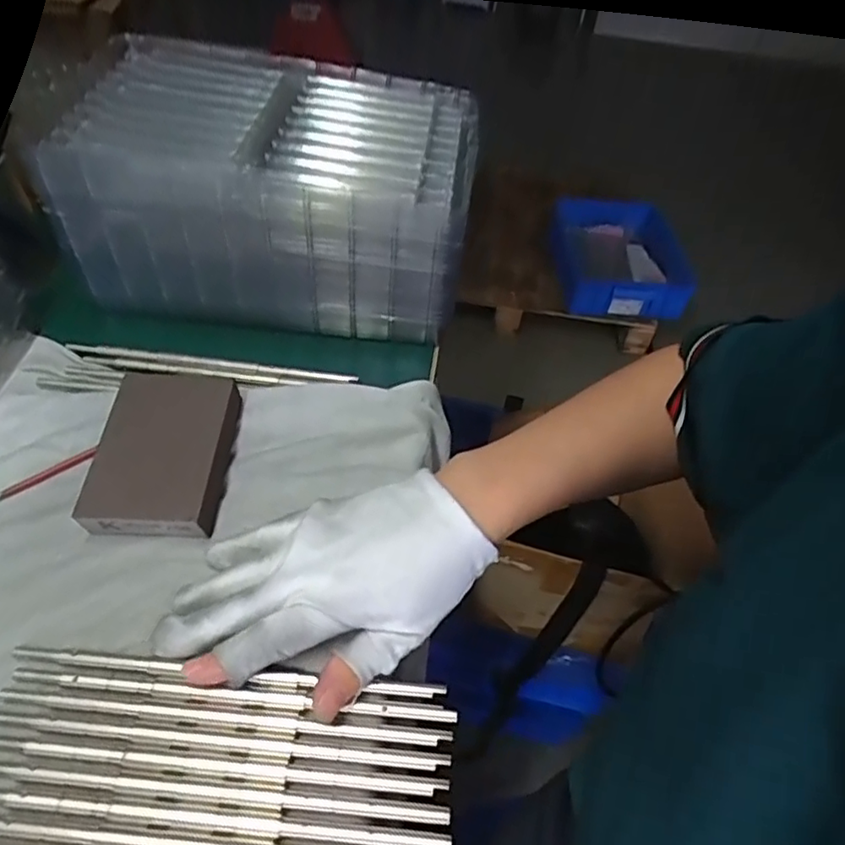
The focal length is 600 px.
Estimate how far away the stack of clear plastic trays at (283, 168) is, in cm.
47.6
